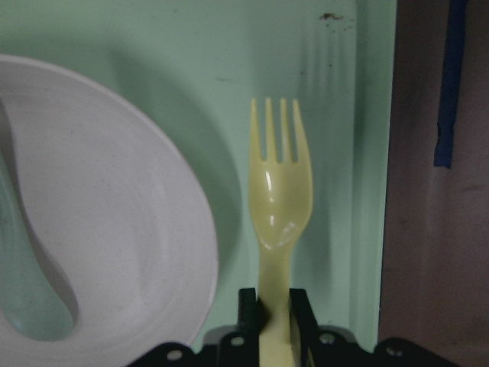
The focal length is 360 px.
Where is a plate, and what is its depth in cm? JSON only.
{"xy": [116, 204], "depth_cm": 19.6}
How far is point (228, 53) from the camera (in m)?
0.18
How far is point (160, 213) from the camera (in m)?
0.20
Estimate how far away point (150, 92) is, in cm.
18.1
